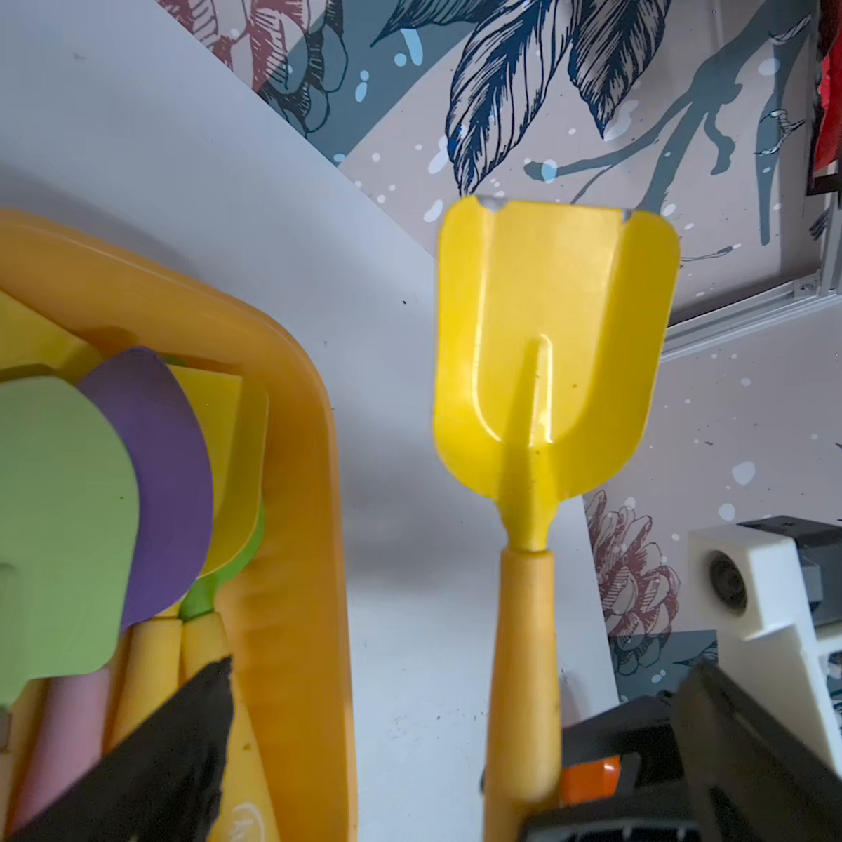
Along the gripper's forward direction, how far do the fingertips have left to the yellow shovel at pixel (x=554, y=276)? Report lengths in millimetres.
Roughly 101 mm.
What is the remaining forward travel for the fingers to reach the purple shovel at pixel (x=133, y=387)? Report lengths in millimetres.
112 mm from the fingertips.
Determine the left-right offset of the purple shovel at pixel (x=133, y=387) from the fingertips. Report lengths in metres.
Looks like 0.132 m to the left.
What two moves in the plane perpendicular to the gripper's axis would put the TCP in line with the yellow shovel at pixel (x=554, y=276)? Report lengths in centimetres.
It's 3.2 cm to the right and 5.4 cm up in the gripper's frame.
